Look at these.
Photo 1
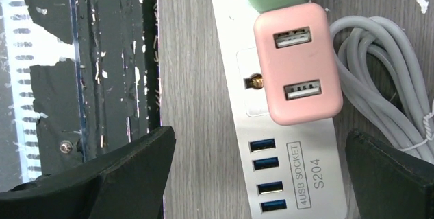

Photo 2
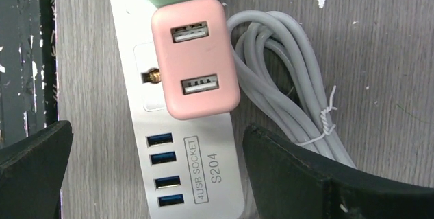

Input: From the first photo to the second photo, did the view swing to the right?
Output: Yes
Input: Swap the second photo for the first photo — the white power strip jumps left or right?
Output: Right
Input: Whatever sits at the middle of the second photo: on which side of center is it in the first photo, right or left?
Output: Right
